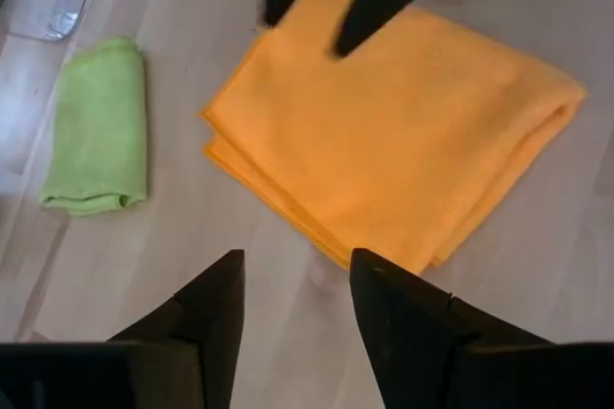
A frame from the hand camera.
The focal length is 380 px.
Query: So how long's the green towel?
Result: 15.8 cm
